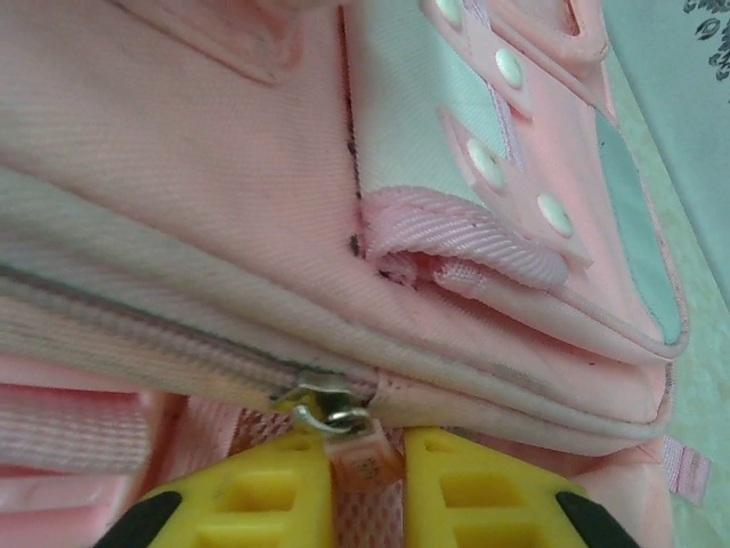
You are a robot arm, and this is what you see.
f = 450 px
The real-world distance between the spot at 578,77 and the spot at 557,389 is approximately 165 mm.
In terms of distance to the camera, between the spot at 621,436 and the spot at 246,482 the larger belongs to the spot at 621,436.
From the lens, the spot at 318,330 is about 68 mm away.
